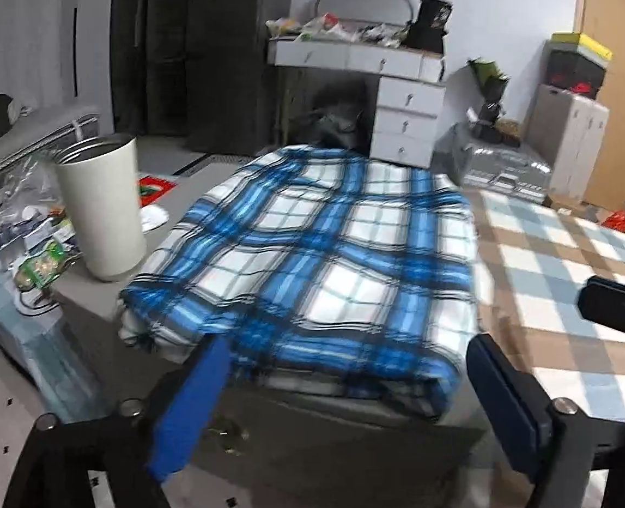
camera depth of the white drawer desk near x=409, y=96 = 1.42 meters.
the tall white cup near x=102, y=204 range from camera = 0.21 meters.
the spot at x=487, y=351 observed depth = 0.09 meters.
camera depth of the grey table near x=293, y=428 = 0.21 meters.
